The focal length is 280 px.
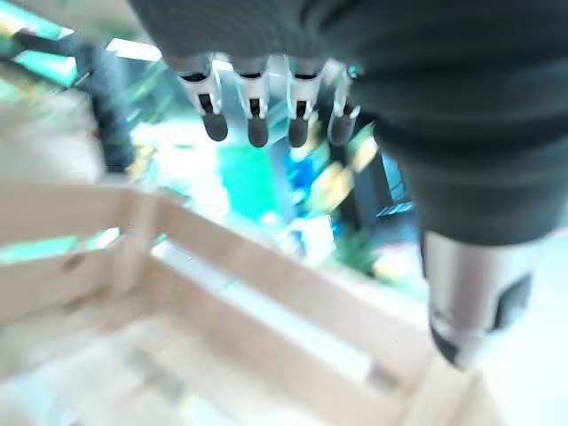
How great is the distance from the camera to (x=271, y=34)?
0.216ft

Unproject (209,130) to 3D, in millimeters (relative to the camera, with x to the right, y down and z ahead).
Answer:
(-52, -64, 180)

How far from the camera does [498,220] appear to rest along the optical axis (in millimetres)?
77

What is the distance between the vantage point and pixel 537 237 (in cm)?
8.0

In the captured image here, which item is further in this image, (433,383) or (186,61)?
(433,383)

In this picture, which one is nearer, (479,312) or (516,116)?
(516,116)

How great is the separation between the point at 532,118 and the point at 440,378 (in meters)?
0.217

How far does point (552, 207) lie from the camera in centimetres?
7.3

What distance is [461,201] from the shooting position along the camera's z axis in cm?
7.8

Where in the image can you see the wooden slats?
(277, 278)

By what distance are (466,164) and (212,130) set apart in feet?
0.512

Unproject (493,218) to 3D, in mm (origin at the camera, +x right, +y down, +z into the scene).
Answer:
(57, -3, 78)

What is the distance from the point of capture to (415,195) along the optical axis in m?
0.084

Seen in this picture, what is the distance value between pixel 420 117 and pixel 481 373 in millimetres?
225

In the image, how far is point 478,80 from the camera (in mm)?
49

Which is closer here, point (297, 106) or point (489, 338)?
point (489, 338)

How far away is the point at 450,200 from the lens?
0.078 meters

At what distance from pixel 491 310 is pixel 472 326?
11 mm
